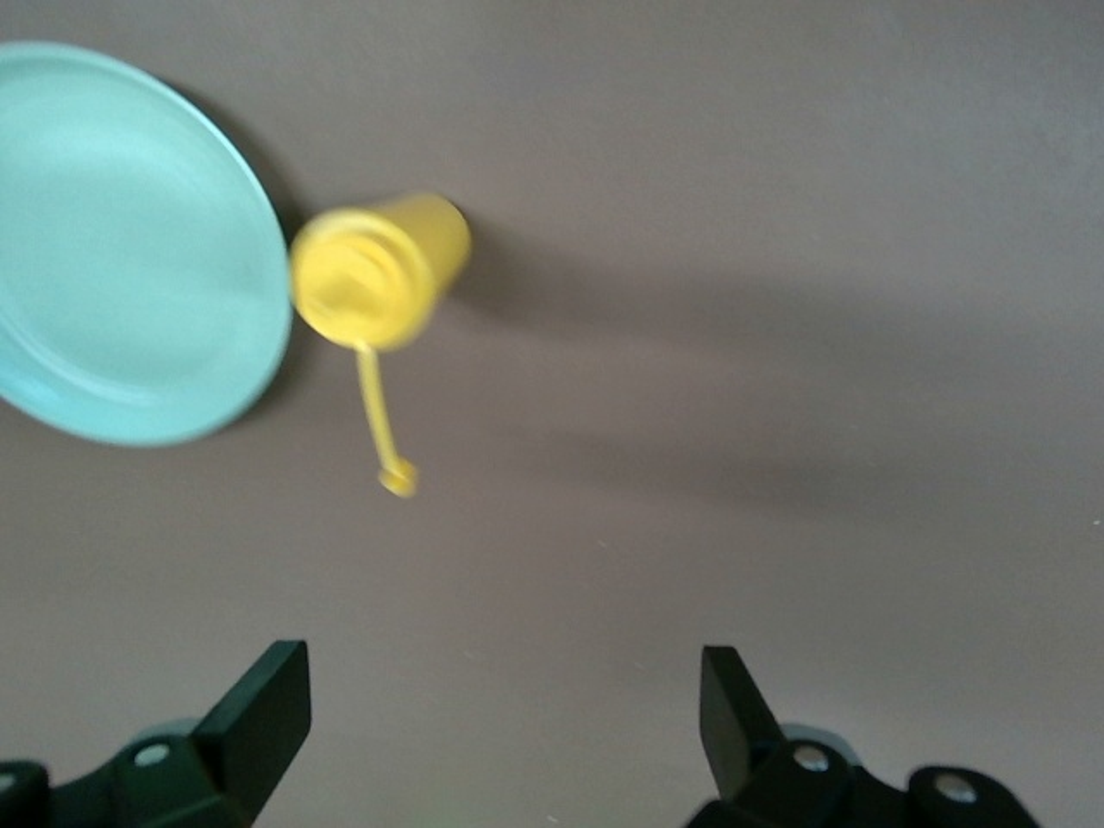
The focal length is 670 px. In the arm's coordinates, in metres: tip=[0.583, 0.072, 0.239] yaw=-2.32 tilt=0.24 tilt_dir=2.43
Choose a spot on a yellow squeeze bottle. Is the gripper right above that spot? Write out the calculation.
Yellow squeeze bottle: at (373, 268)
Going straight down, the gripper lands at: (528, 374)
Error right in the image ≈ -0.047 m
Error up in the image ≈ 0.082 m
Image right, in the arm's axes = (cos(yaw), sin(yaw)) = (cos(-2.32), sin(-2.32)) = (-0.681, -0.732)
Image up, in the arm's axes = (-sin(yaw), cos(yaw)) = (0.732, -0.681)
Move = error right × image right + error up × image up = -0.047 × (-0.681, -0.732) + 0.082 × (0.732, -0.681) = (0.092, -0.021) m
Target = tip + move = (0.583, 0.072) + (0.092, -0.021) = (0.675, 0.051) m
Length of the move = √(0.092² + (-0.021)²) = 0.094 m
Lined up (within 0.02 m)? 0.094 ≥ 0.02, so no
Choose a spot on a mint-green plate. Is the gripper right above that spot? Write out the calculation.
Mint-green plate: at (147, 306)
Going straight down, the gripper lands at: (528, 374)
Error right in the image ≈ -0.212 m
Error up in the image ≈ 0.043 m
Image right, in the arm's axes = (cos(yaw), sin(yaw)) = (cos(-2.32), sin(-2.32)) = (-0.681, -0.732)
Image up, in the arm's axes = (-sin(yaw), cos(yaw)) = (0.732, -0.681)
Move = error right × image right + error up × image up = -0.212 × (-0.681, -0.732) + 0.043 × (0.732, -0.681) = (0.176, 0.126) m
Target = tip + move = (0.583, 0.072) + (0.176, 0.126) = (0.759, 0.198) m
Length of the move = √(0.176² + 0.126²) = 0.216 m
Lined up (within 0.02 m)? 0.216 ≥ 0.02, so no
